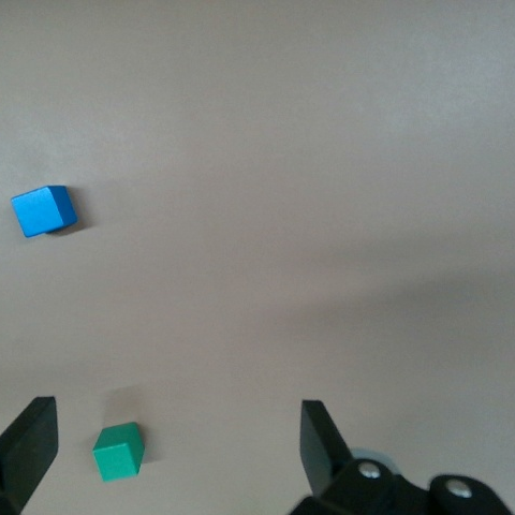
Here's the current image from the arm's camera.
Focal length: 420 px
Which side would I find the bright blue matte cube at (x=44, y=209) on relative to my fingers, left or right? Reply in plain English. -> The lateral correction needed for the bright blue matte cube at (x=44, y=209) is to the left.
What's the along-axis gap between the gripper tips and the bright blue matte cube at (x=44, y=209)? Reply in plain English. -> The forward distance from the fingertips along the approach axis to the bright blue matte cube at (x=44, y=209) is 12.7 in.
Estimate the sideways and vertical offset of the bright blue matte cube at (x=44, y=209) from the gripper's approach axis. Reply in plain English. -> Aligning the claw with the bright blue matte cube at (x=44, y=209) in the end effector's frame takes 6.9 in left and 3.1 in up.
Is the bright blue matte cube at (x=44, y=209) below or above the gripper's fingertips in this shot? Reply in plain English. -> The bright blue matte cube at (x=44, y=209) appears above the gripper's fingertips in the shot.
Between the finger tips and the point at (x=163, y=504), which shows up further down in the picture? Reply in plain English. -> In the picture, the point at (x=163, y=504) appears further down.
